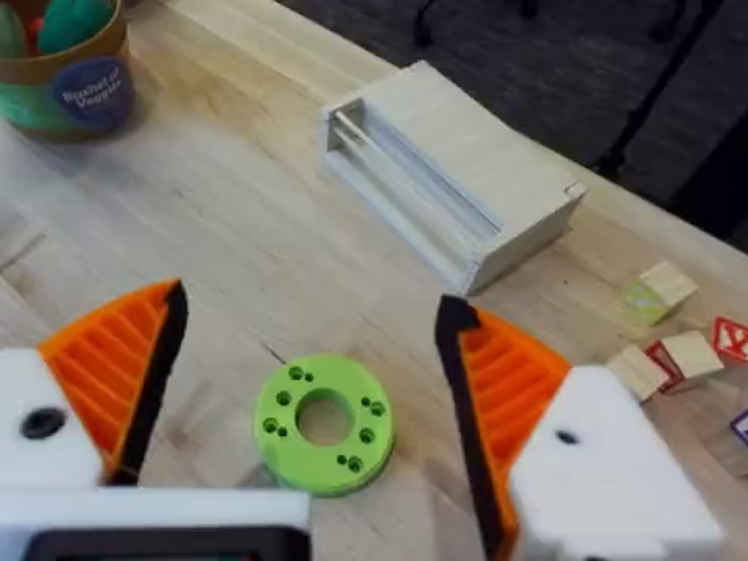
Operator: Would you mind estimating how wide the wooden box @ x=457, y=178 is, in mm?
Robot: Somewhere near 120 mm.
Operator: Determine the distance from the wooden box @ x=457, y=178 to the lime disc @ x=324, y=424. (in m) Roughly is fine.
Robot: Looks like 0.20 m.
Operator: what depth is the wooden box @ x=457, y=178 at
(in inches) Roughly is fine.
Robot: I'd say 17 in.
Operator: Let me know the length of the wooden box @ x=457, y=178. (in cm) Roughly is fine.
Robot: Best guess, 19 cm.
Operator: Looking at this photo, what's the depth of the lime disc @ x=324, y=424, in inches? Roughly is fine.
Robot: Depth: 15 in.
